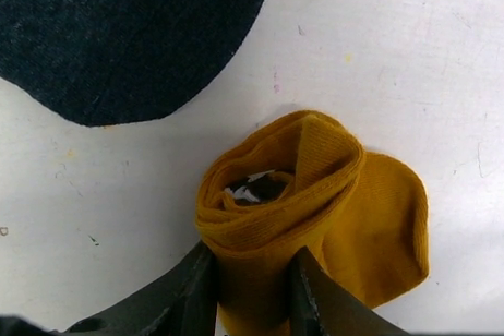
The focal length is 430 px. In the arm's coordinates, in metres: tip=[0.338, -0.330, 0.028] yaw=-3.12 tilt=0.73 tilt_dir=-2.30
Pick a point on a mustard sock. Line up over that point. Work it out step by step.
Mustard sock: at (384, 241)
Where the gripper would land: (255, 248)
Offset right in the picture ≈ 0.061 m
Offset up in the picture ≈ -0.011 m
Picture right, in the arm's axes = (cos(yaw), sin(yaw)) = (cos(-3.12), sin(-3.12)) = (-1.000, -0.022)
Picture up, in the arm's axes = (-sin(yaw), cos(yaw)) = (0.022, -1.000)
Move = offset right · picture right + offset up · picture up = 0.061 · (-1.000, -0.022) + (-0.011) · (0.022, -1.000) = (-0.061, 0.010) m
Goal = tip + move = (0.338, -0.330) + (-0.061, 0.010) = (0.277, -0.320) m
Length of the move = √((-0.061)² + 0.010²) = 0.062 m
Lined up before the move (within 0.02 m)? 0.062 ≥ 0.02, so no
